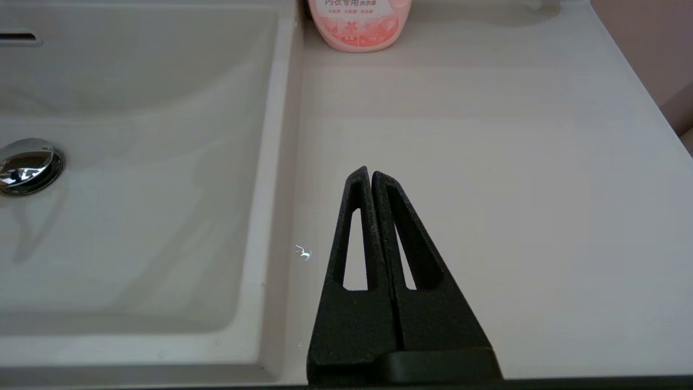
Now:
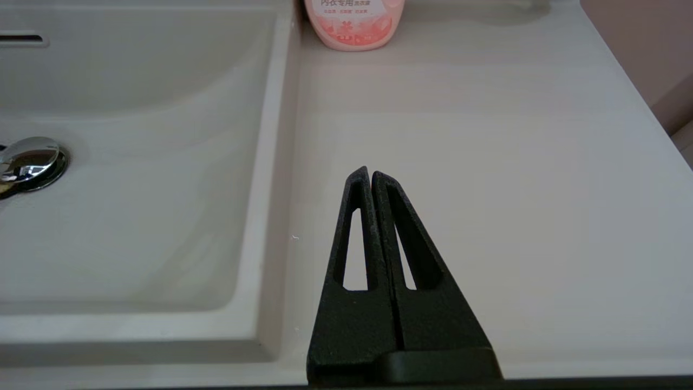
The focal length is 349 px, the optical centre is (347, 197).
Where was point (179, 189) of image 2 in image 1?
[178, 195]
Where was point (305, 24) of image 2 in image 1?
[308, 24]
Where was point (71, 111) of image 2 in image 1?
[66, 112]
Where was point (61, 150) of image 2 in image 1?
[56, 153]
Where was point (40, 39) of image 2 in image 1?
[33, 37]
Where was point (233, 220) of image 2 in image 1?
[233, 229]
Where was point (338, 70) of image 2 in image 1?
[342, 72]
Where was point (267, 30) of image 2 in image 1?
[269, 30]
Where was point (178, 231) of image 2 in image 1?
[177, 239]
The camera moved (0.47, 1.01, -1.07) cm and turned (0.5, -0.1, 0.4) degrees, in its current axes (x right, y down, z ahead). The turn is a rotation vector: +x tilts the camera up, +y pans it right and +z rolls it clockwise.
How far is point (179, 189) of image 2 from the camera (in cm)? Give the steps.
Same point in image 1: (178, 195)
Lens distortion: small
With the camera's turn undone = (178, 195) rotated by (-0.5, 0.1, -0.4) degrees = (179, 199)
Shift in y = 199 - 189 = 10 px
Pixels from centre = 199 - 197 = 2 px
Depth = (focal length * move down - pixels from centre * move ahead) / shift = (349 * 1.01 - 2 * (-1.07)) / 10 = (352.49 - (-2.14)) / 10 = 354.63 / 10 = 35.5 cm
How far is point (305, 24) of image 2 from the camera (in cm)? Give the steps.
Same point in image 1: (308, 24)
Lens distortion: small
With the camera's turn undone = (308, 24) rotated by (-0.5, 0.1, -0.4) degrees = (308, 28)
Shift in y = 28 - 24 = 4 px, too small to triangulate
Depth by eye: about 41.7 cm
